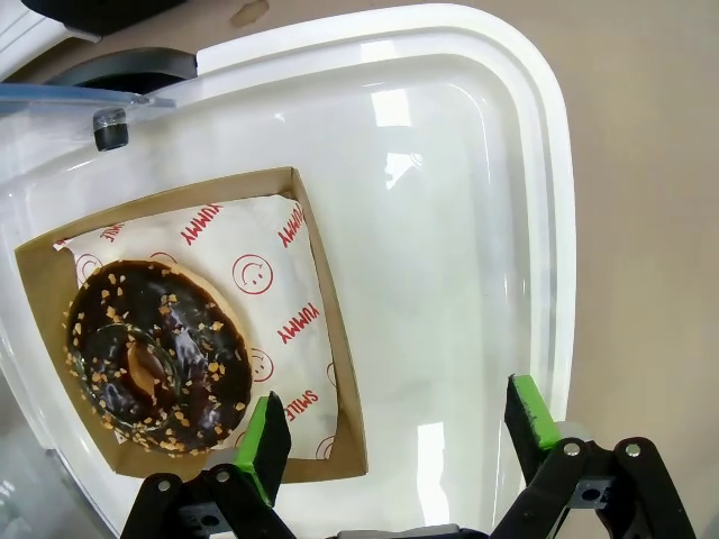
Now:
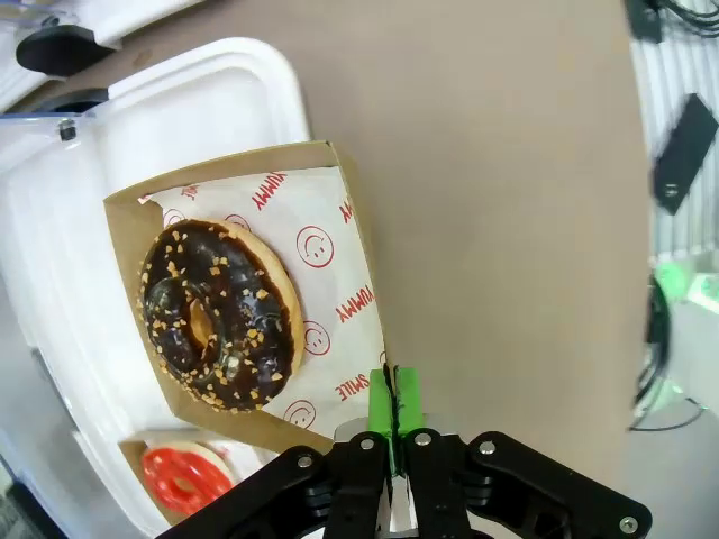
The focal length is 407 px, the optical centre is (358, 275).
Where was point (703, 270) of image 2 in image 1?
out of view
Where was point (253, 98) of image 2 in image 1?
[470, 114]
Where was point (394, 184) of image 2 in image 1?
[628, 266]
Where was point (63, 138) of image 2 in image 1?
[101, 144]
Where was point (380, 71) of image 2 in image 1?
[631, 108]
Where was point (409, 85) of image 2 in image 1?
[659, 136]
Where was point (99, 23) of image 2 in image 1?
out of view
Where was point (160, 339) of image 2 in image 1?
moved
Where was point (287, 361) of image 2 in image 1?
moved
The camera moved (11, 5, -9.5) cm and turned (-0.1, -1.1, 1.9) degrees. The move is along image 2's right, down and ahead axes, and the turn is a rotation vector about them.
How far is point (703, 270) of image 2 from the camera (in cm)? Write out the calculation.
Same point in image 1: out of view, so can't triangulate
Estimated depth ≈ 39.3 cm
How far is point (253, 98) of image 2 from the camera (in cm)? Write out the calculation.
Same point in image 1: (470, 114)
Lens distortion: too large to triangulate
Estimated depth ≈ 23.7 cm
